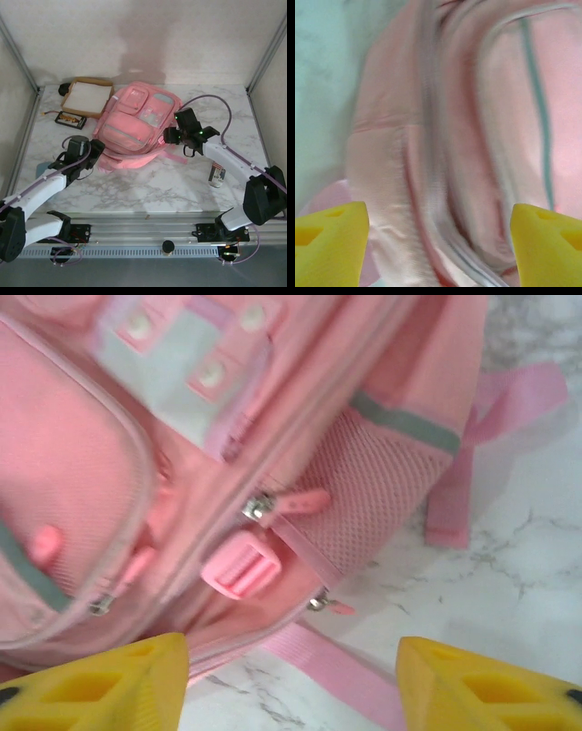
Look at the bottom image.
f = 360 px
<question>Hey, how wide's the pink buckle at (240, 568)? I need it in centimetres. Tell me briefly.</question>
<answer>The breadth of the pink buckle at (240, 568) is about 3.3cm.</answer>
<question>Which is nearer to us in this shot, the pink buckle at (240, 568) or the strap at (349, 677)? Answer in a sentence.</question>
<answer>Measured from the camera, the closer of the pink buckle at (240, 568) and the strap at (349, 677) is the pink buckle.</answer>
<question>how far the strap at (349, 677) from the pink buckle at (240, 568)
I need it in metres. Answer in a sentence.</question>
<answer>The segment joining the strap at (349, 677) and the pink buckle at (240, 568) has a length of 0.105m.</answer>
